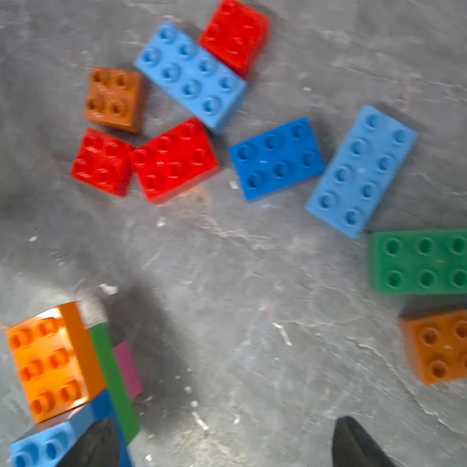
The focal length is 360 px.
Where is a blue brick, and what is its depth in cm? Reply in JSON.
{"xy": [368, 160], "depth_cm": 20.1}
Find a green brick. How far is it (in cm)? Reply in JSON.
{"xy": [440, 261], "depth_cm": 19.3}
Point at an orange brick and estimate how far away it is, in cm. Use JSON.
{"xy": [51, 344], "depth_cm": 18.5}
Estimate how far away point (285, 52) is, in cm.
23.0
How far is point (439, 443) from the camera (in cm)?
20.7
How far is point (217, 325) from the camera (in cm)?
23.0
